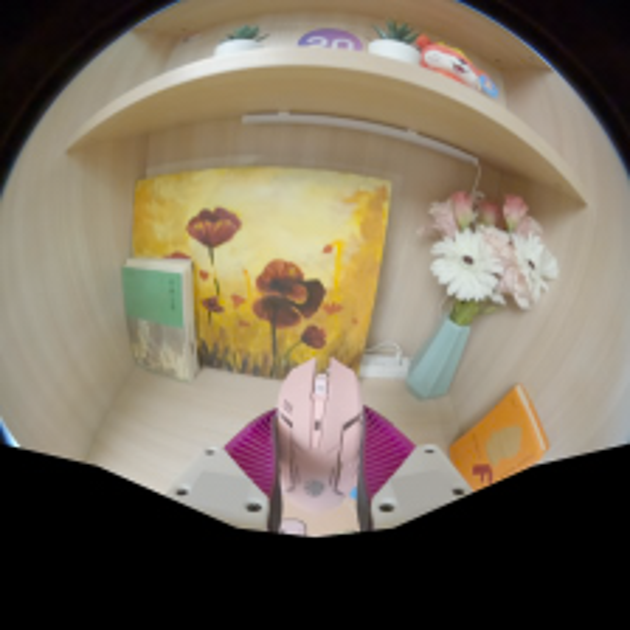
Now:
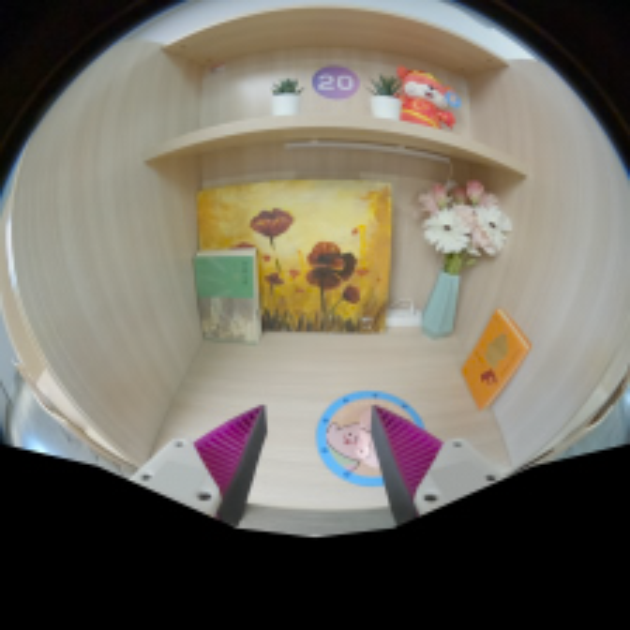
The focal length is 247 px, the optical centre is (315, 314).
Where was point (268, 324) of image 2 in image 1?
[206, 360]
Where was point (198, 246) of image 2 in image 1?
[130, 251]
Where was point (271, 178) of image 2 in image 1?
[223, 165]
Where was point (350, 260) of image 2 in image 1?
[316, 289]
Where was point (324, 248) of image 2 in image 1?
[281, 270]
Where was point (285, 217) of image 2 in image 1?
[231, 221]
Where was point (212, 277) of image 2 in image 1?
[138, 293]
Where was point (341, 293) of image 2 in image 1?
[300, 335]
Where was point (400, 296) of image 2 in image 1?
[384, 340]
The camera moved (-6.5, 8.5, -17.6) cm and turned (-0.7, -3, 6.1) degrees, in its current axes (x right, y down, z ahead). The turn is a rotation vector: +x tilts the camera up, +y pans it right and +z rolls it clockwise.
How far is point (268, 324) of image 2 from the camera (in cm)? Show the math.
In image 1: (206, 360)
Lens distortion: too large to triangulate
Depth by eye ~ 67.2 cm
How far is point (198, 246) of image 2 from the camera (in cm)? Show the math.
In image 1: (130, 251)
Lens distortion: too large to triangulate
Depth by eye ~ 59.3 cm
